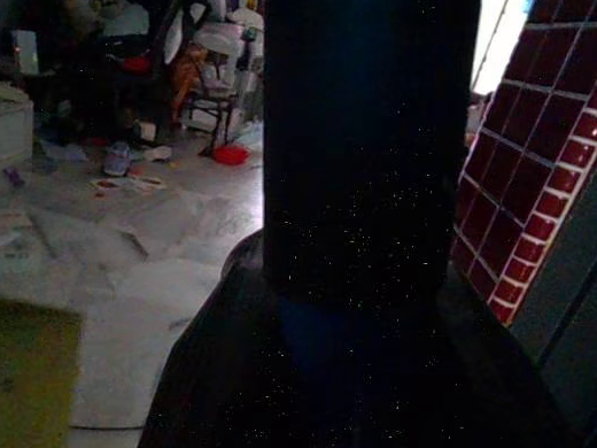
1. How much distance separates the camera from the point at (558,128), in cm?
36.0 cm
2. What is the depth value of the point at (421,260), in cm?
6.1 cm
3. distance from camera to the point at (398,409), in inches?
2.6 in
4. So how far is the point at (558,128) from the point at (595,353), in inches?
7.1 in
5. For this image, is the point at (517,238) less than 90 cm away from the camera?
Yes
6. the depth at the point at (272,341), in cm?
6.1 cm
